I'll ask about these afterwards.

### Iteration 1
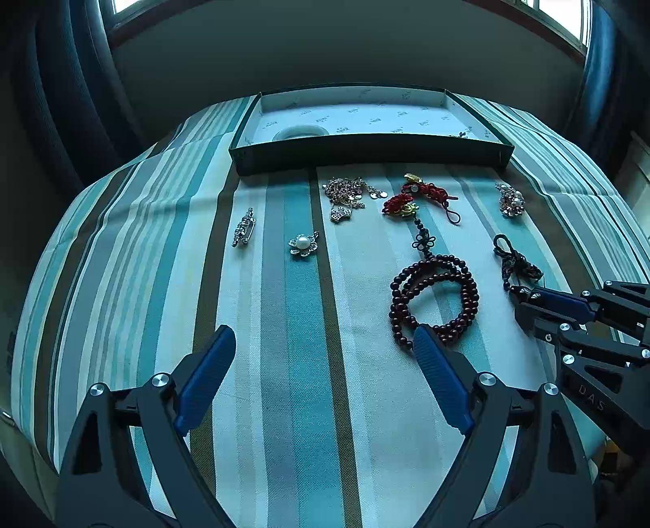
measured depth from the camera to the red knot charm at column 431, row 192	20 cm
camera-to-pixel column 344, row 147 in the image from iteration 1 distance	23 cm
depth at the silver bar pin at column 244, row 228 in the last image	19 cm

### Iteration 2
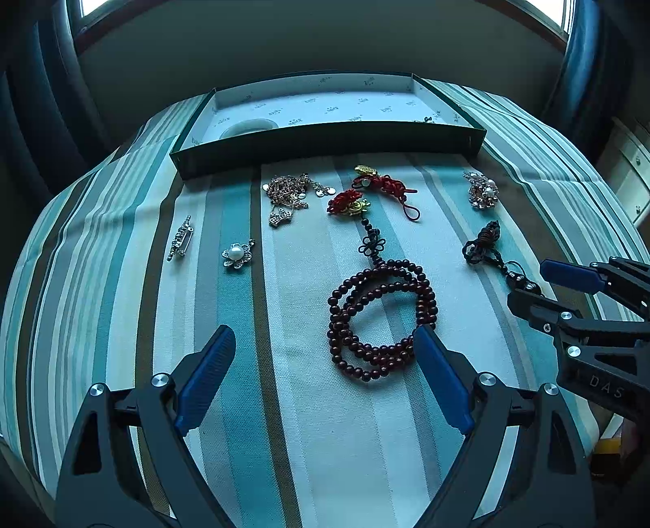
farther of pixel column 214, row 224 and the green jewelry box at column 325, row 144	The green jewelry box at column 325, row 144

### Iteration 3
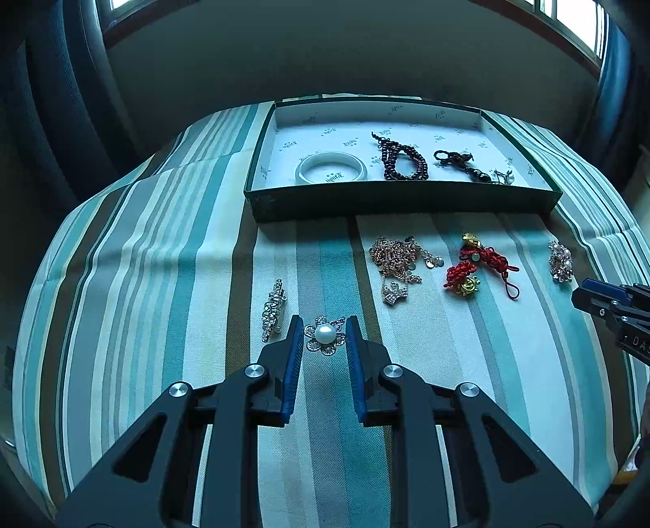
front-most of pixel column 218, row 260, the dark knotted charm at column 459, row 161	Pixel column 218, row 260
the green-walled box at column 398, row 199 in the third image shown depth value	19 cm
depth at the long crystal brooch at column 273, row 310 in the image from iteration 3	15 cm
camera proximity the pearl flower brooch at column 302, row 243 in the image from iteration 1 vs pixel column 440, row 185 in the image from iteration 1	The pearl flower brooch at column 302, row 243 in the image from iteration 1
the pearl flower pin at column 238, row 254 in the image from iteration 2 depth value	16 cm
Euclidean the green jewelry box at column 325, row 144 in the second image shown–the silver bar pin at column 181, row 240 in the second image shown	15 cm
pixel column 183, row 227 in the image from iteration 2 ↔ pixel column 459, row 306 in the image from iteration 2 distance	20 cm
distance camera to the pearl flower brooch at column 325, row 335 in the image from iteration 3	12 cm
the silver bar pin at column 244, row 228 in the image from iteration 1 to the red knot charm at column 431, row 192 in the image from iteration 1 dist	16 cm
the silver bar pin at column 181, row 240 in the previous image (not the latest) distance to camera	16 cm
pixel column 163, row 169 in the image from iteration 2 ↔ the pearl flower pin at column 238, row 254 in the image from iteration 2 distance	18 cm
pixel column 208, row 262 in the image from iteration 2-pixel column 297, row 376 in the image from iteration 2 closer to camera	Pixel column 297, row 376 in the image from iteration 2
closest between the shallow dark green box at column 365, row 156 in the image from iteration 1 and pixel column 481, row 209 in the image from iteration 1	Pixel column 481, row 209 in the image from iteration 1
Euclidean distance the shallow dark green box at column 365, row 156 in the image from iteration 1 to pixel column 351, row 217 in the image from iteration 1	8 cm
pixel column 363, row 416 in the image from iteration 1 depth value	12 cm
